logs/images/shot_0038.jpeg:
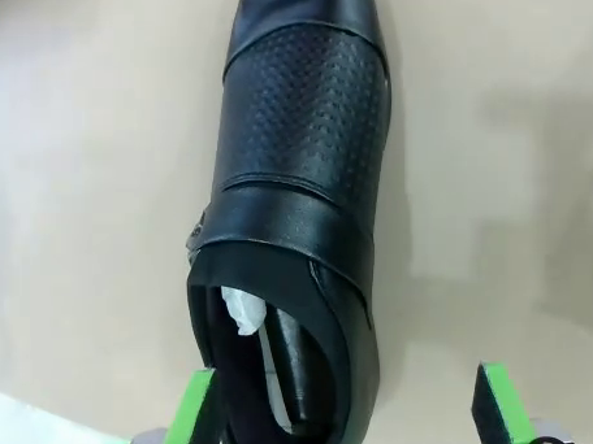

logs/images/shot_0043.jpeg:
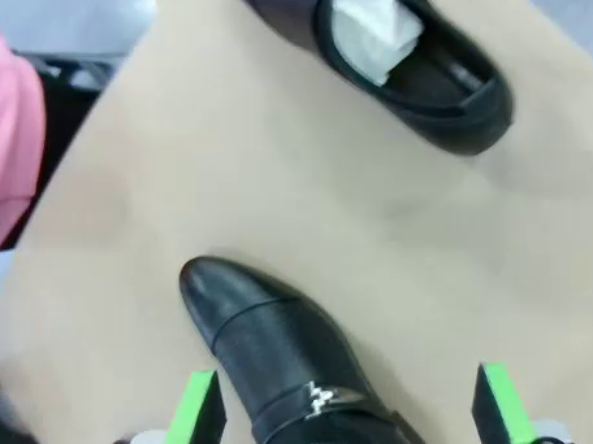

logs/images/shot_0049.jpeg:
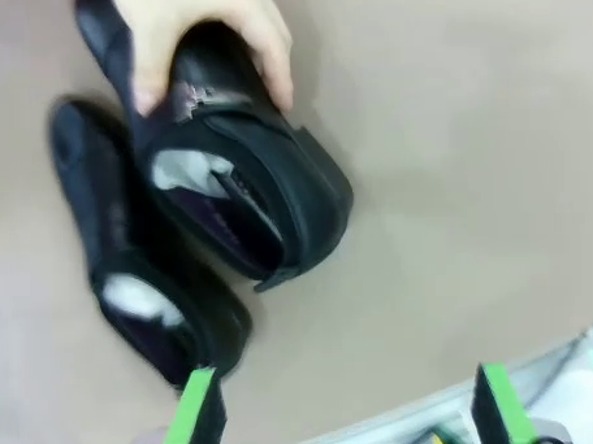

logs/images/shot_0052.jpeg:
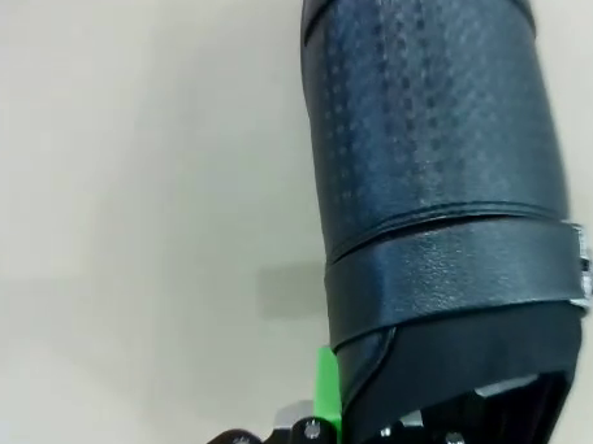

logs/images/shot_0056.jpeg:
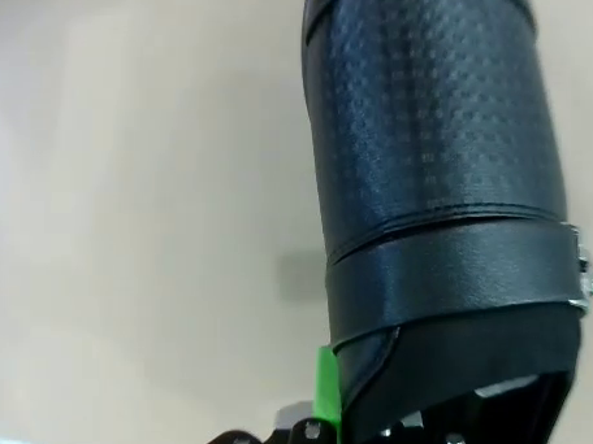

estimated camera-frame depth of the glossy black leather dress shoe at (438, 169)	9 cm
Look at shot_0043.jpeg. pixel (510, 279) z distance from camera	32 cm
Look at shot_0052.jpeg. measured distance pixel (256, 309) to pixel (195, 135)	9 cm
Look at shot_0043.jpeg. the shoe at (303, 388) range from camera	30 cm
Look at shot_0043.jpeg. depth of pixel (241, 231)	39 cm
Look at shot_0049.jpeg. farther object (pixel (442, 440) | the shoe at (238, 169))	Pixel (442, 440)
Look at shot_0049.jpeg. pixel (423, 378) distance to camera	38 cm
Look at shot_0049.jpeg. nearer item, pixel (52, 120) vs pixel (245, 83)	Pixel (245, 83)
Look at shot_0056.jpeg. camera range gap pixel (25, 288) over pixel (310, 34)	19 cm
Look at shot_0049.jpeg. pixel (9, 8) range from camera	39 cm
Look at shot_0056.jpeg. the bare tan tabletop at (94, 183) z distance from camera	27 cm
